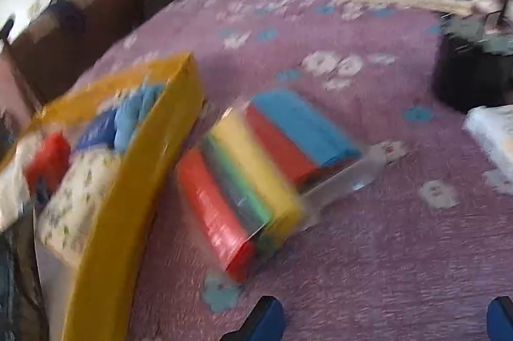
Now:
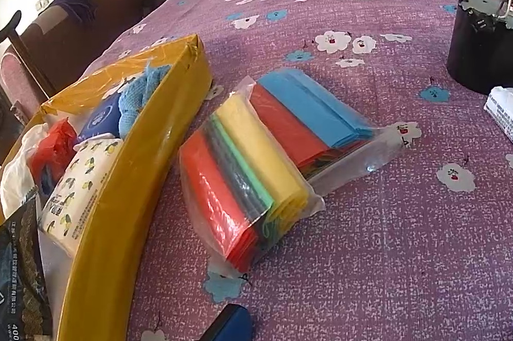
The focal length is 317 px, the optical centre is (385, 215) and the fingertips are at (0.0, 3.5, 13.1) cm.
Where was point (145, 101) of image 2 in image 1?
[143, 116]
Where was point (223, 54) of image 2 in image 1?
[215, 71]
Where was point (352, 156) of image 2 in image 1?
[341, 174]
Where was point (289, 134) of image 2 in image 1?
[282, 153]
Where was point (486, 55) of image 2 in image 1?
[466, 77]
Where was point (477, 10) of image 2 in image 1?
[456, 34]
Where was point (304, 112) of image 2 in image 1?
[296, 132]
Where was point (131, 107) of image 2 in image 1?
[128, 122]
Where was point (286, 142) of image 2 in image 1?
[279, 160]
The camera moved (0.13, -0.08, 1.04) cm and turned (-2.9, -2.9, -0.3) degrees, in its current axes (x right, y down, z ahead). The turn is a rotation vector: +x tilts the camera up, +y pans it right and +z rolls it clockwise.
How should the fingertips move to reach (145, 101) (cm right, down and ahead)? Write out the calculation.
Same point in image 1: (143, 116)
Lens distortion: noticeable, but triangulation still works here
With the camera's turn undone = (143, 116) rotated by (2.9, 2.9, 0.3) degrees = (164, 101)
Parallax in x = 164 - 145 = 19 px
Pixels from centre = 164 - 385 = -221 px
Depth = (focal length × move right - pixels from centre × move ahead) / parallax = (317 × 0.13 - (-221) × 1.04) / 19 = (41.21 - (-229.84)) / 19 = 271.05 / 19 = 14.3 cm
Right of the camera ≈ -14.7 cm
Down from the camera ≈ -7.0 cm
From the fingertips = (right, down, depth) - fingertips = (-14.7, -7.0, 14.3) - (0.0, 3.5, 13.1) = (-14.7, -10.5, 1.2) cm
Would closing now pinch that exact spot? no
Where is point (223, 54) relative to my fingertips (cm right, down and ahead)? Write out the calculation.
Same point in image 1: (215, 71)
Lens distortion: too large to triangulate
Depth ≈ 22.3 cm
Right of the camera ≈ -14.1 cm
Down from the camera ≈ -14.0 cm
From the fingertips = (right, down, depth) - fingertips = (-14.1, -14.0, 22.3) - (0.0, 3.5, 13.1) = (-14.1, -17.5, 9.2) cm
Would closing now pinch that exact spot? no
